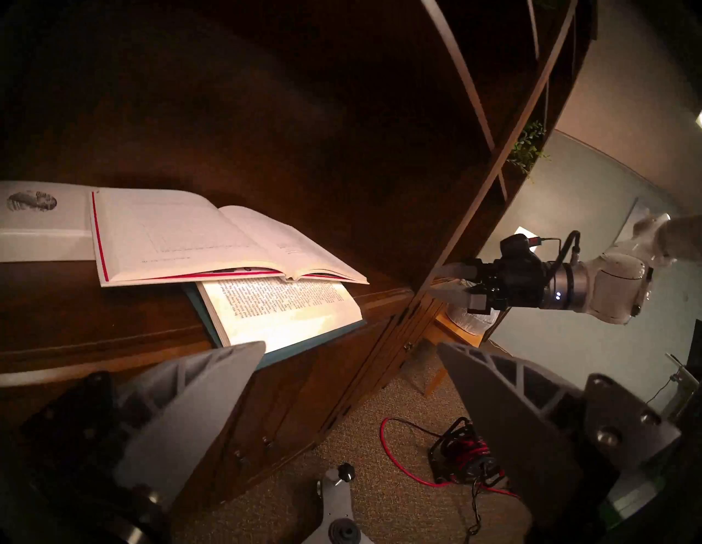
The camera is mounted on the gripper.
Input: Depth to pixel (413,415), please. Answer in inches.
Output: approximately 54.6 in
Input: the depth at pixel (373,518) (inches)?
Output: approximately 32.2 in
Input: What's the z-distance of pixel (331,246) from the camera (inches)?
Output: approximately 27.0 in
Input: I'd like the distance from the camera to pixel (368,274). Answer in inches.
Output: approximately 24.6 in
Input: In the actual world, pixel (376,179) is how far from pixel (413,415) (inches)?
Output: approximately 48.9 in
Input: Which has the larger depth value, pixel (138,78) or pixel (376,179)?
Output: pixel (376,179)
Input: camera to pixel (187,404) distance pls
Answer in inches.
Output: approximately 2.6 in
